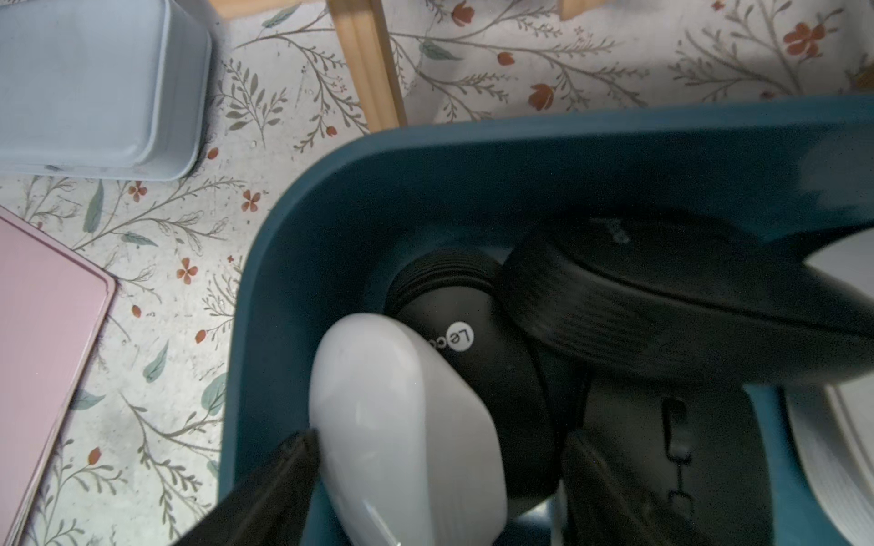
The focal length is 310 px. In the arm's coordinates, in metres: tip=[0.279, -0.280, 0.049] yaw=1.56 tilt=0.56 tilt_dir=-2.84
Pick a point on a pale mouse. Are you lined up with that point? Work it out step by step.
Pale mouse: at (406, 425)
Going straight down, the gripper lands at: (436, 445)
Offset right in the picture ~ -0.005 m
Offset up in the picture ~ 0.012 m
Picture right, in the arm's axes = (cos(yaw), sin(yaw)) = (cos(1.56), sin(1.56)) = (0.011, 1.000)
Picture up, in the arm's axes = (-sin(yaw), cos(yaw)) = (-1.000, 0.011)
Move = offset right * picture right + offset up * picture up = -0.005 * (0.011, 1.000) + 0.012 * (-1.000, 0.011) = (-0.012, -0.005) m
Target = tip + move = (0.279, -0.280) + (-0.012, -0.005) = (0.267, -0.285) m
Distance to move = sqrt((-0.012)**2 + (-0.005)**2) = 0.013 m
Lined up (within 0.02 m)? 0.013 < 0.02, so yes
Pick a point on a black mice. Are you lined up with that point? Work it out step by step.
Black mice: at (496, 364)
Going straight down, the gripper lands at: (436, 445)
Offset right in the picture ~ 0.019 m
Offset up in the picture ~ 0.022 m
Picture right, in the arm's axes = (cos(yaw), sin(yaw)) = (cos(1.56), sin(1.56)) = (0.011, 1.000)
Picture up, in the arm's axes = (-sin(yaw), cos(yaw)) = (-1.000, 0.011)
Move = offset right * picture right + offset up * picture up = 0.019 * (0.011, 1.000) + 0.022 * (-1.000, 0.011) = (-0.022, 0.019) m
Target = tip + move = (0.279, -0.280) + (-0.022, 0.019) = (0.257, -0.261) m
Distance to move = sqrt((-0.022)**2 + 0.019**2) = 0.029 m
Lined up (within 0.02 m)? 0.029 >= 0.02, so no
